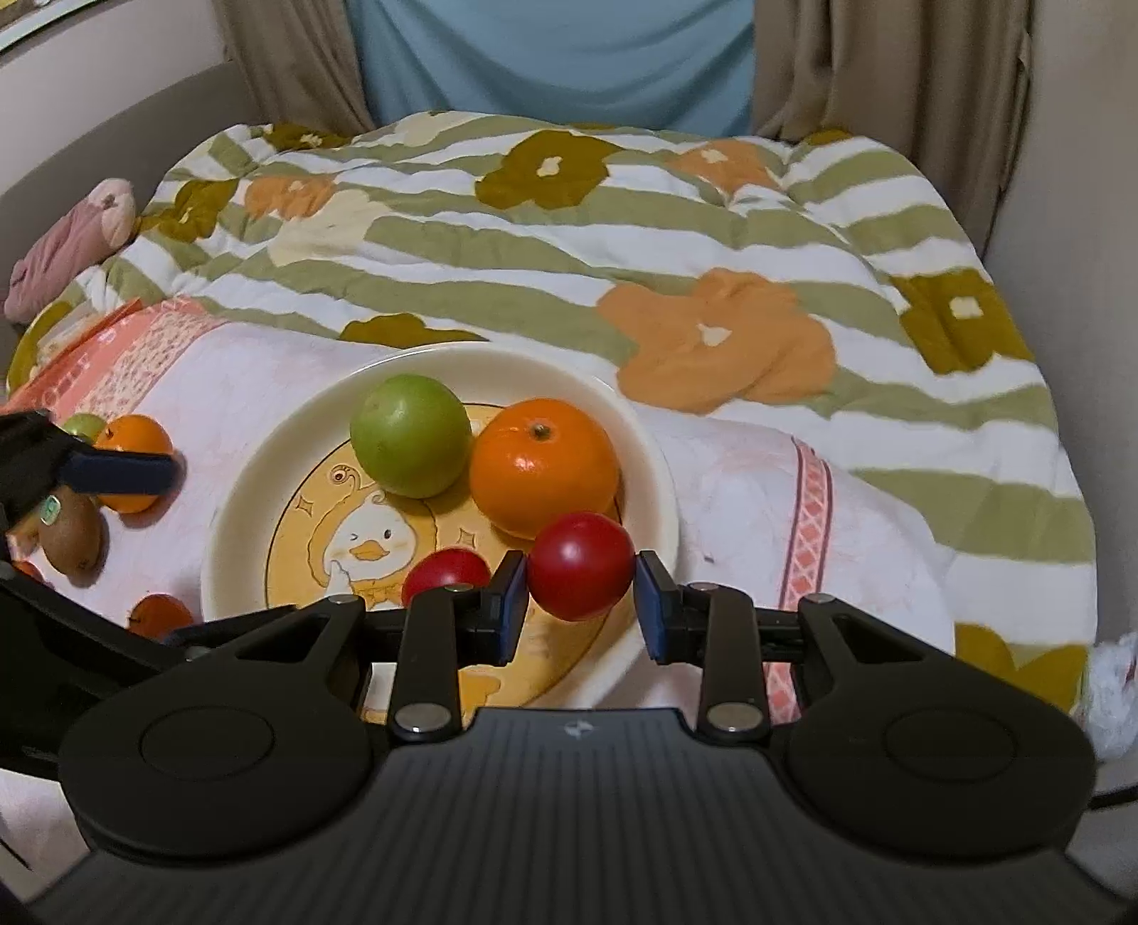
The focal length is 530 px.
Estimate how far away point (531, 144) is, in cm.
87.4
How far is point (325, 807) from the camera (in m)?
0.038
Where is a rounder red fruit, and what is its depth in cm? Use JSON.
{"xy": [578, 570], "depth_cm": 13.1}
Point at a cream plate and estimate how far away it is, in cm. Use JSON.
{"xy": [302, 492], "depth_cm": 23.7}
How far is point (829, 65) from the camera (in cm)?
73.7
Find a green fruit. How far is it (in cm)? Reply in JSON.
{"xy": [412, 438], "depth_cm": 20.7}
